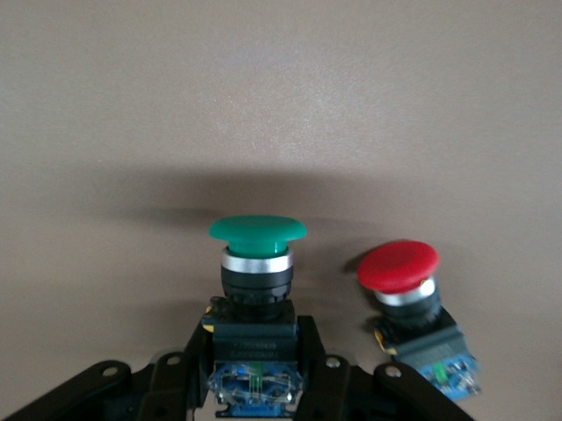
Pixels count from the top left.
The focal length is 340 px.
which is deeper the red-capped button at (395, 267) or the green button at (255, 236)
the red-capped button
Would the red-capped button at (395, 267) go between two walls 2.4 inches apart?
yes
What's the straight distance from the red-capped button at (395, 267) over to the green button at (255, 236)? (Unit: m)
approx. 0.069 metres
